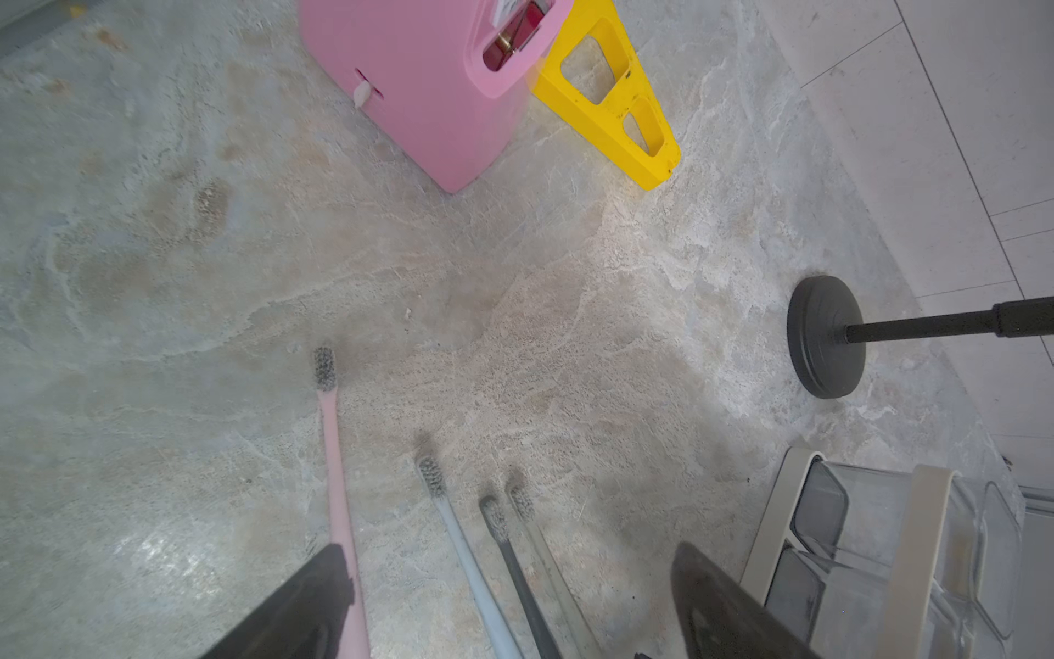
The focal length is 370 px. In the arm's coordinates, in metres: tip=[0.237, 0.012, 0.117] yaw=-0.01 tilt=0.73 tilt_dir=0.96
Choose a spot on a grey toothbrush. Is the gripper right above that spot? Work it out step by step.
Grey toothbrush: at (488, 504)
Going straight down, the gripper lands at: (424, 477)
Error right in the picture ≈ 0.038 m
Error up in the picture ≈ -0.019 m
Picture right, in the arm's axes = (cos(yaw), sin(yaw)) = (cos(-0.01), sin(-0.01)) = (1.000, -0.010)
Picture up, in the arm's axes = (-sin(yaw), cos(yaw)) = (0.010, 1.000)
Move = error right × picture right + error up × picture up = 0.038 × (1.000, -0.010) + (-0.019) × (0.010, 1.000) = (0.038, -0.019) m
Goal = tip + move = (0.237, 0.012) + (0.038, -0.019) = (0.275, -0.007) m
Distance to move = √(0.038² + (-0.019)²) = 0.042 m
Lined up (within 0.02 m)? 0.042 ≥ 0.02, so no
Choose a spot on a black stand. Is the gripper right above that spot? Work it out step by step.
Black stand: at (829, 333)
Going straight down, the gripper lands at: (424, 477)
Error right in the picture ≈ 0.369 m
Error up in the picture ≈ 0.089 m
Picture right, in the arm's axes = (cos(yaw), sin(yaw)) = (cos(-0.01), sin(-0.01)) = (1.000, -0.010)
Picture up, in the arm's axes = (-sin(yaw), cos(yaw)) = (0.010, 1.000)
Move = error right × picture right + error up × picture up = 0.369 × (1.000, -0.010) + 0.089 × (0.010, 1.000) = (0.370, 0.085) m
Goal = tip + move = (0.237, 0.012) + (0.370, 0.085) = (0.607, 0.097) m
Distance to move = √(0.370² + 0.085²) = 0.380 m
Lined up (within 0.02 m)? 0.380 ≥ 0.02, so no
